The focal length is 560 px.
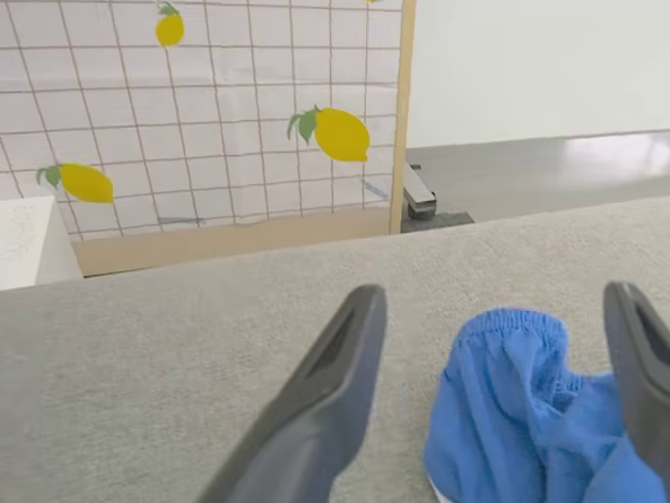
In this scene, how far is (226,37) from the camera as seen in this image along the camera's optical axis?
72.2cm

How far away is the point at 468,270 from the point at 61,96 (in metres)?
0.584

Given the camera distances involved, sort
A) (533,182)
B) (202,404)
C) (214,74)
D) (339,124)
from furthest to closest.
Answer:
(533,182) → (339,124) → (214,74) → (202,404)

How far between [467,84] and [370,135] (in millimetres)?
284

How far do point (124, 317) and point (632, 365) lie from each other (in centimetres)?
27.7

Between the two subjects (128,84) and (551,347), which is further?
(128,84)

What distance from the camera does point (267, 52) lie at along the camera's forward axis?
0.740m

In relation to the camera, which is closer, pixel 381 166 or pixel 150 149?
pixel 150 149

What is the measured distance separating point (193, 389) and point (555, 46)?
38.53 inches

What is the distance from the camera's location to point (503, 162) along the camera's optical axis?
3.936 ft

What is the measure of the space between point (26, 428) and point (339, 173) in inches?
25.75

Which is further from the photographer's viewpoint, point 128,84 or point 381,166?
point 381,166

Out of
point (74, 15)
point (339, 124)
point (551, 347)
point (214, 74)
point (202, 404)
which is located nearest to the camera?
point (551, 347)

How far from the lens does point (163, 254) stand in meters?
0.880

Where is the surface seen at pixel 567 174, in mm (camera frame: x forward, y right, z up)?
(1164, 514, 177)

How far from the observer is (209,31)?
0.714 m

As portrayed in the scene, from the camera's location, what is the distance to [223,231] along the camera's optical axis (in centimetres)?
88.2

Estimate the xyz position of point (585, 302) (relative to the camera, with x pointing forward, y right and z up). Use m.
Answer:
(0.307, 0.148, -0.030)

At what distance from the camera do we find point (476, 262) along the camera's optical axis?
34.7 cm

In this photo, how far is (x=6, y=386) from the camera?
0.894 feet

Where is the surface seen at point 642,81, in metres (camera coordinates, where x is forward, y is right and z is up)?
(1.080, 0.652, 0.373)

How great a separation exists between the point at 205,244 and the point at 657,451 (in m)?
0.847

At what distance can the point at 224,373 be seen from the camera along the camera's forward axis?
272 millimetres
